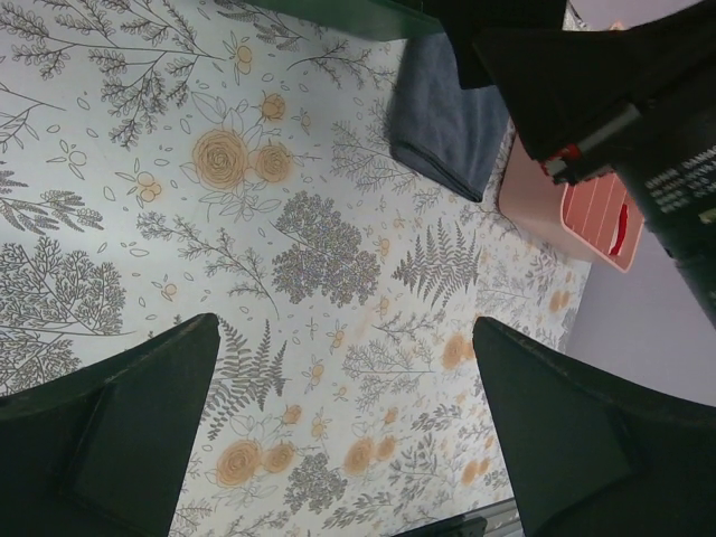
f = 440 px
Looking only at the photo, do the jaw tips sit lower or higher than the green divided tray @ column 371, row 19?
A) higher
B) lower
B
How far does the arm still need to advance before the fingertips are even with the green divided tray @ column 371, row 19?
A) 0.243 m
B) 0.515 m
A
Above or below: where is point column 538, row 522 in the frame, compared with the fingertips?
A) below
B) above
A
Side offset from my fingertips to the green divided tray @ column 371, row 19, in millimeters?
right by 15 mm
